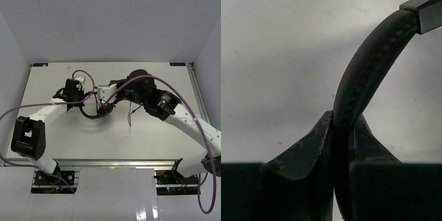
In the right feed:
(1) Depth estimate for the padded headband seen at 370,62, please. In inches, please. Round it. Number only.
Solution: 4
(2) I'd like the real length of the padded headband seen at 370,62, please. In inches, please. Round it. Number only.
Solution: 2
